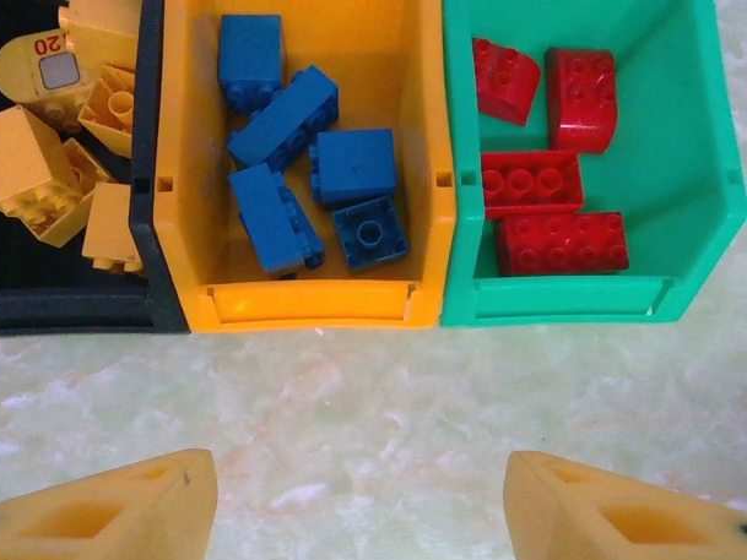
A person stands in front of the camera, facing it. Which of their hands, left or right, is farther from the green bin seen at (x=551, y=300)?

right

If this photo were flipped left-to-right, on which side would the green bin seen at (x=551, y=300) appear, left or right?

left

